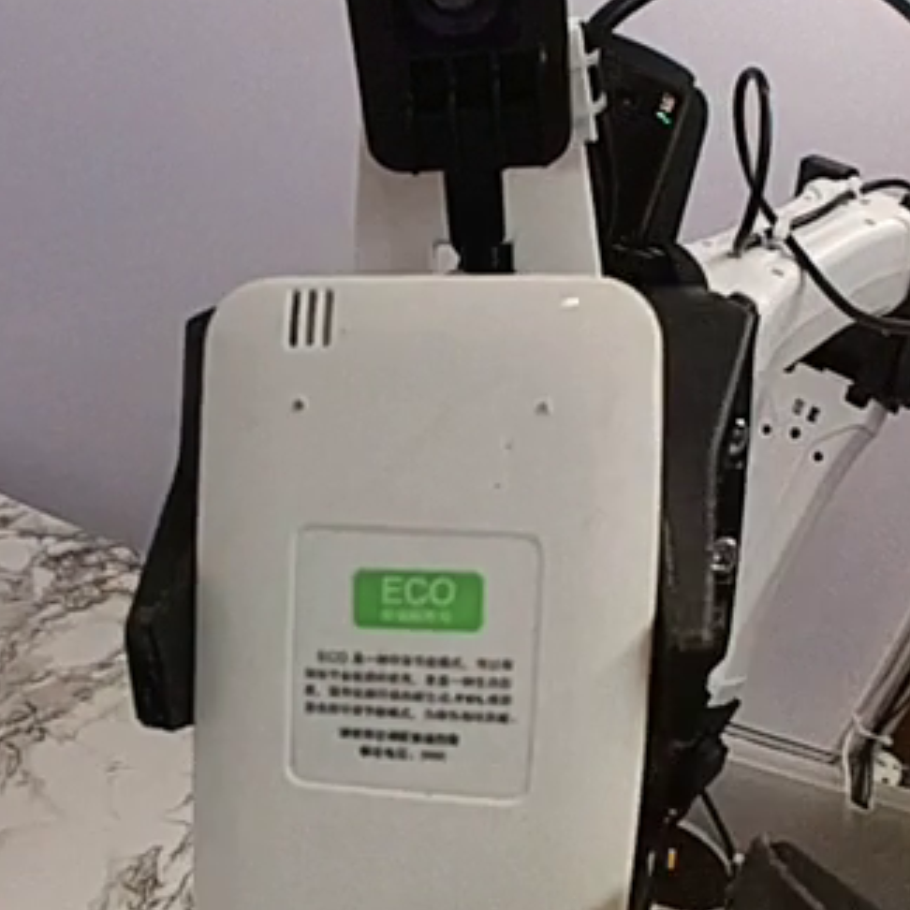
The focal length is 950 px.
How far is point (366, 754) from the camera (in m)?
0.100
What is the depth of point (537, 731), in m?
0.096
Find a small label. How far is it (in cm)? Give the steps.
Pixel: (391, 599)
Endpoints: (354, 597), (483, 603)
Size in pixels = sqrt((483 - 354)^2 + (603 - 597)^2) = 129 px
Physical size ≈ 1.4 cm
Depth = focal length * physical size / size in pixels = 950 * 1.4 / 129 = 10.3 cm
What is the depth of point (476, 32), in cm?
14.2
